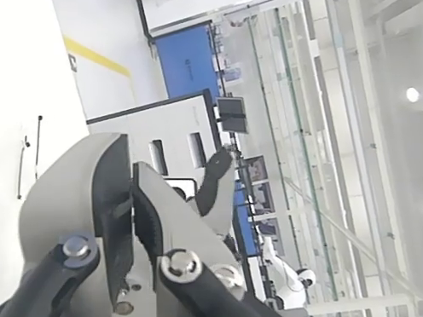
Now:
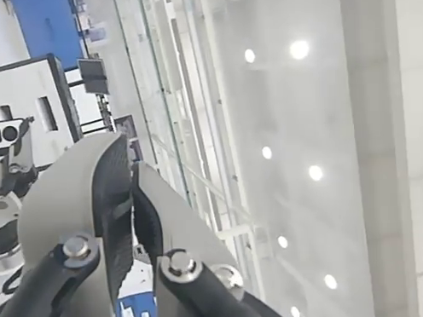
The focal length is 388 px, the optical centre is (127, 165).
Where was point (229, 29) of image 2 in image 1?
[386, 65]
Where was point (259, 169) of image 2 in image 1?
[422, 227]
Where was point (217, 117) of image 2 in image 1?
[372, 165]
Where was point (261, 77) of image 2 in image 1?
out of view
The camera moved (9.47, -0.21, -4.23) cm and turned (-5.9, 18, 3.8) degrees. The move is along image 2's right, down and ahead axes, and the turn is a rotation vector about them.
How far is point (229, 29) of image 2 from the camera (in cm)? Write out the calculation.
In image 1: (386, 65)
Lens distortion: small
With the camera's turn undone = (386, 65) rotated by (5.9, -18, -3.8) degrees = (234, 26)
Shift in x = 234 - 229 = 5 px, too small to triangulate
Depth by eye ~ 444.2 cm
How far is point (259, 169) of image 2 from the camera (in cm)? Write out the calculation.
In image 1: (422, 227)
Lens distortion: small
With the camera's turn undone = (422, 227) rotated by (5.9, -18, -3.8) degrees = (263, 167)
Shift in x = 263 - 259 = 4 px, too small to triangulate
Depth by eye ~ 471.6 cm
